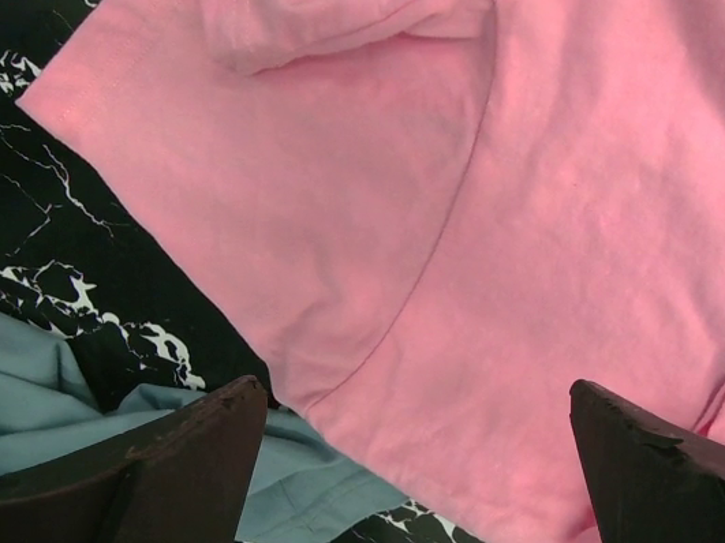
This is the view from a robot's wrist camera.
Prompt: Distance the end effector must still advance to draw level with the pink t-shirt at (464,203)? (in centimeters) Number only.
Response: 8.5

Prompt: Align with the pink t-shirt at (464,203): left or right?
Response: right

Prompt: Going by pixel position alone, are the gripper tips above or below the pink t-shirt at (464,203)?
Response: below

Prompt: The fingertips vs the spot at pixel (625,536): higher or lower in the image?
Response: higher

